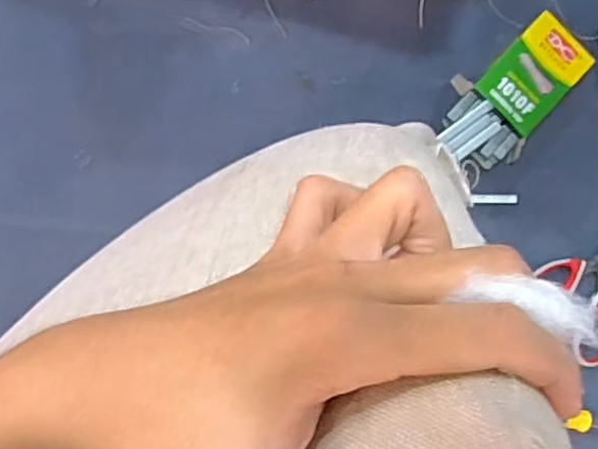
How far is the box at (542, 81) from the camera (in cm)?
70.2
